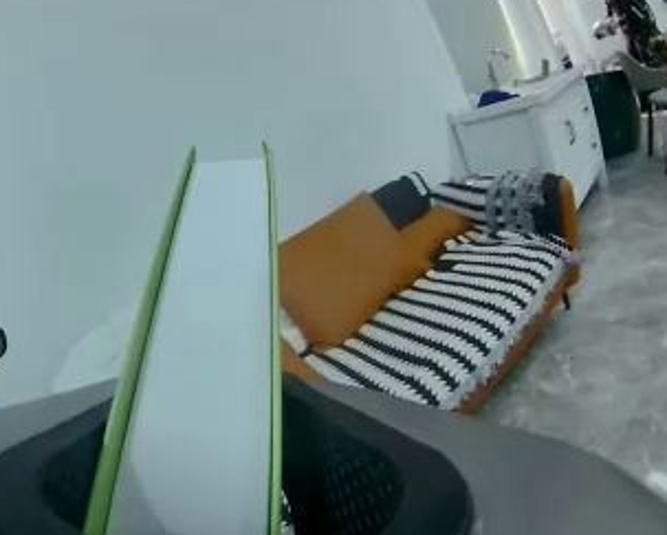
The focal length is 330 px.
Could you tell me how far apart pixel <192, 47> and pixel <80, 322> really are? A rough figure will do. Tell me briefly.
Somewhere around 1.0 m.

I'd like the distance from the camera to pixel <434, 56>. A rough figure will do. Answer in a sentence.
That's 1.6 m.

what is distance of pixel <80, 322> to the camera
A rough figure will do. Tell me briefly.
Roughly 0.9 m.

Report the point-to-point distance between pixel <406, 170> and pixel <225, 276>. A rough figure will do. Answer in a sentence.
I'd say 1.6 m.

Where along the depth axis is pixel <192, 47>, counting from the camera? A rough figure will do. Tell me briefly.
About 0.9 m from the camera.

